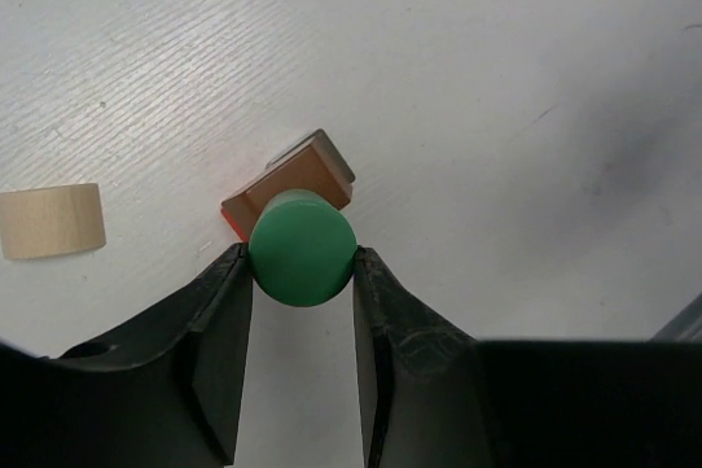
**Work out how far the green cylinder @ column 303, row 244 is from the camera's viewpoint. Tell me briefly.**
13.6 cm from the camera.

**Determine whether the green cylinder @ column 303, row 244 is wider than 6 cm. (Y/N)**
N

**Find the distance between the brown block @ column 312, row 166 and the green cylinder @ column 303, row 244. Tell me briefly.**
Around 7.4 cm.

